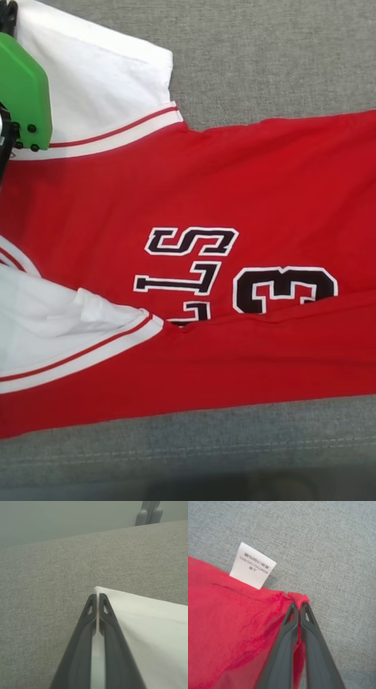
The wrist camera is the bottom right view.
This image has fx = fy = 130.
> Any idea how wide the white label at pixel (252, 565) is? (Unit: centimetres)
2.6 centimetres
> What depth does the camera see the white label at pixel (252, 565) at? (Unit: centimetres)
9.2 centimetres
